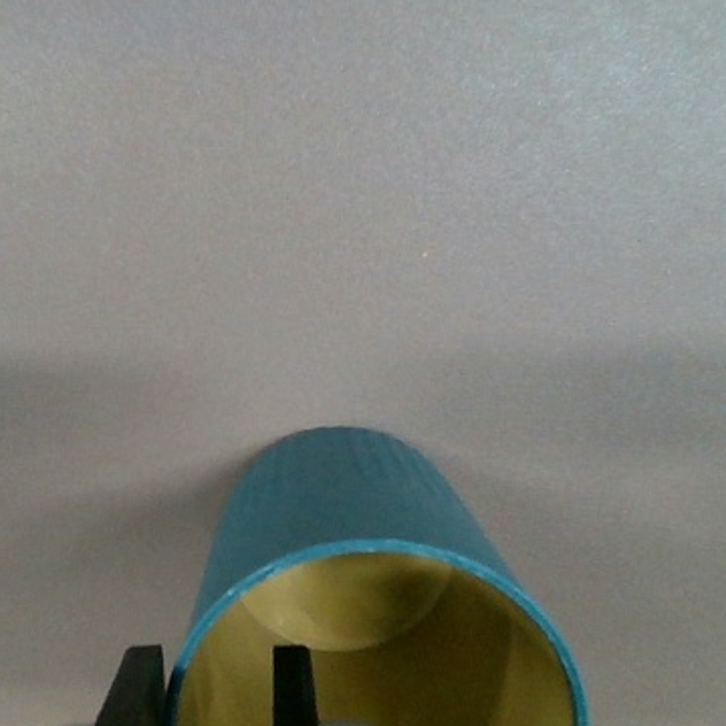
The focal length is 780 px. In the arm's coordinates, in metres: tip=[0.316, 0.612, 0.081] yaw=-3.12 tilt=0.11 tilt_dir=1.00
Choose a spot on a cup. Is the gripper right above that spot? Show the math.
Cup: pixel (430, 618)
Spot straight below the gripper: (219, 684)
Offset right in the picture ≈ 0.054 m
Offset up in the picture ≈ -0.018 m, after correcting for the viewing angle (in raw pixels, the point is above the landing spot)
Picture right, in the arm's axes = (cos(yaw), sin(yaw)) = (cos(-3.12), sin(-3.12)) = (-1.000, -0.022)
Picture up, in the arm's axes = (-sin(yaw), cos(yaw)) = (0.022, -1.000)
Move = offset right × picture right + offset up × picture up = 0.054 × (-1.000, -0.022) + (-0.018) × (0.022, -1.000) = (-0.054, 0.017) m
Target = tip + move = (0.316, 0.612) + (-0.054, 0.017) = (0.262, 0.629) m
Length of the move = √((-0.054)² + 0.017²) = 0.057 m
Lined up (within 0.02 m)? 0.057 ≥ 0.02, so no
